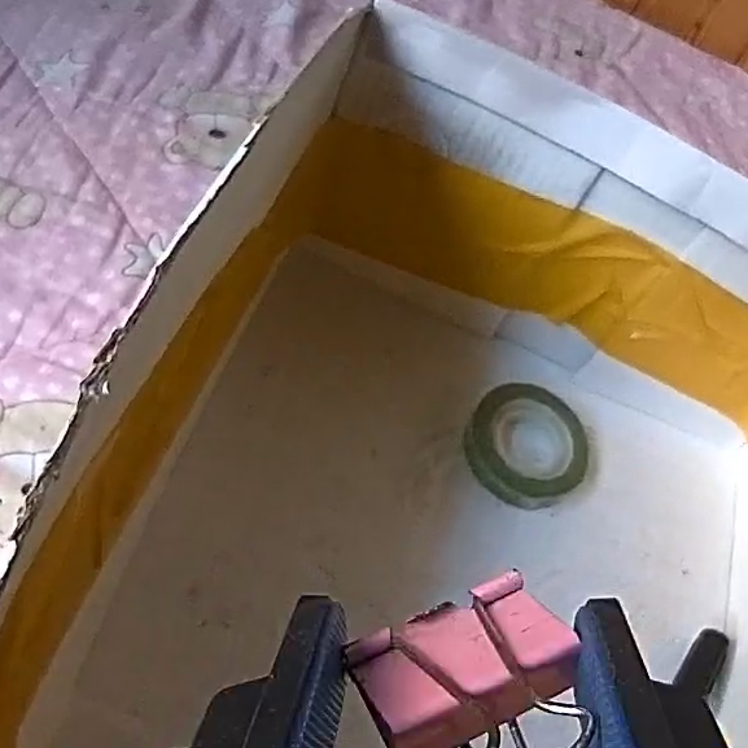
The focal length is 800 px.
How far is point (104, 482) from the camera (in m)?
0.163
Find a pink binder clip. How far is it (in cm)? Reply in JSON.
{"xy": [459, 674], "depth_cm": 11.4}
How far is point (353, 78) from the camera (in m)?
0.240
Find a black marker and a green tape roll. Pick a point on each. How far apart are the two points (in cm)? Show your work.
Black marker: pixel (704, 663), depth: about 27.4 cm
Green tape roll: pixel (524, 440), depth: about 29.9 cm
Difference across the image: about 10.5 cm
Depth difference = 29.9 - 27.4 = 2.5 cm
Total distance = sqrt(difference across the image^2 + depth difference^2) = sqrt(10.5^2 + 2.5^2) = 10.8 cm
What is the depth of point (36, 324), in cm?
25.8
